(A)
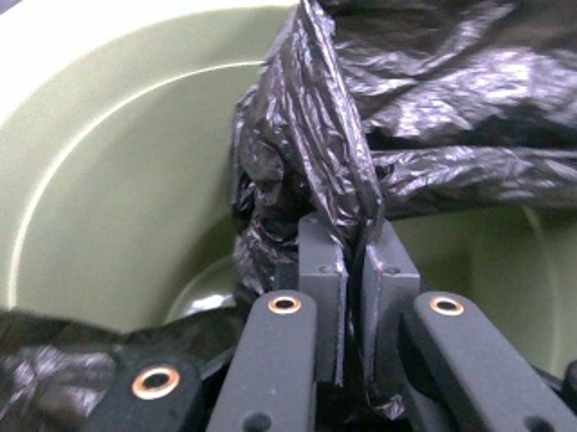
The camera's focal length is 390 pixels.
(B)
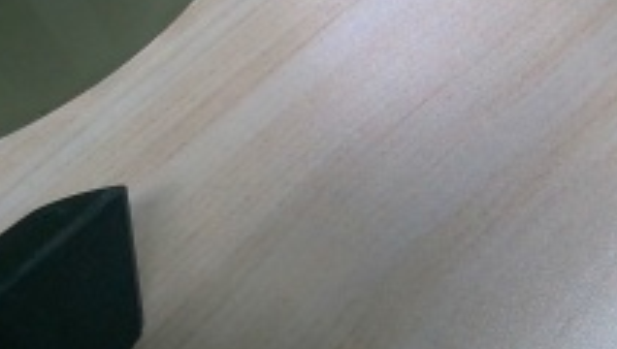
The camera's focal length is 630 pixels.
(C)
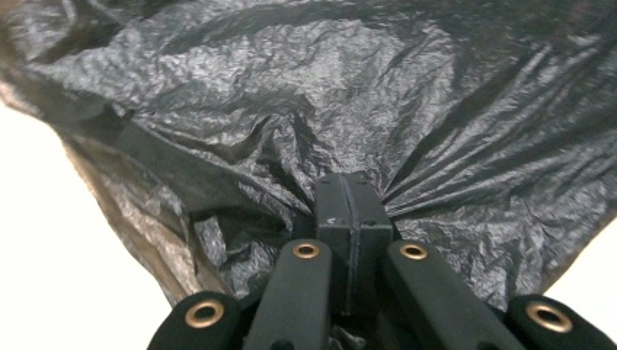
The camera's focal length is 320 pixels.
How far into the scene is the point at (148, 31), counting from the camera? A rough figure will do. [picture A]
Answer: approx. 17 centimetres
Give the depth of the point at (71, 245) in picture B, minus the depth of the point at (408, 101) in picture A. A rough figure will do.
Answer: -5 centimetres
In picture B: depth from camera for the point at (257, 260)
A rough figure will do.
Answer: approx. 10 centimetres
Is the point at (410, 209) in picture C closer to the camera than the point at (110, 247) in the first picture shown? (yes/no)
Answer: yes
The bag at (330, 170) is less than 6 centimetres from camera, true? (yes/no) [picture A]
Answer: no
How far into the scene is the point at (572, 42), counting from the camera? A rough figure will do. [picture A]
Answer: approx. 13 centimetres
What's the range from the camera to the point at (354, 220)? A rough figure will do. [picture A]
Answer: approx. 9 centimetres
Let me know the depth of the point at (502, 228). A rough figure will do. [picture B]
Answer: approx. 10 centimetres
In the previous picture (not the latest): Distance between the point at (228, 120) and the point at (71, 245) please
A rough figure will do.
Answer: approx. 5 centimetres
